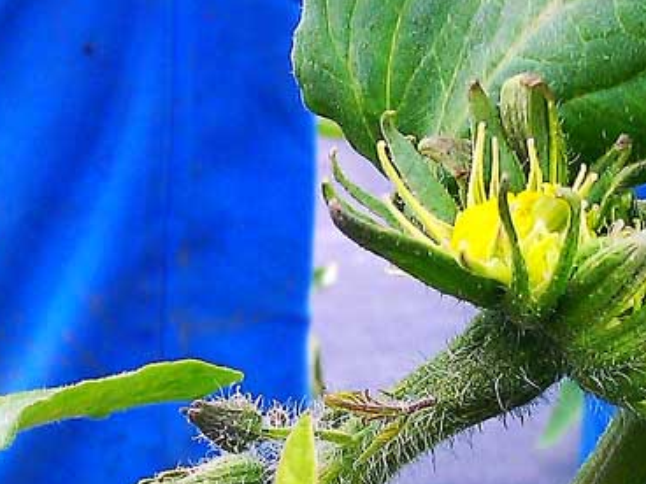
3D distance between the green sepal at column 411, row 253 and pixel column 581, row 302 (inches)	0.7
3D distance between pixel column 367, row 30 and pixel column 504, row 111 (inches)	1.0
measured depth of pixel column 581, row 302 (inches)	9.9
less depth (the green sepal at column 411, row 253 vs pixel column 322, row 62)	green sepal at column 411, row 253
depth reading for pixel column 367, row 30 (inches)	11.0
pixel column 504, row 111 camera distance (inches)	10.2
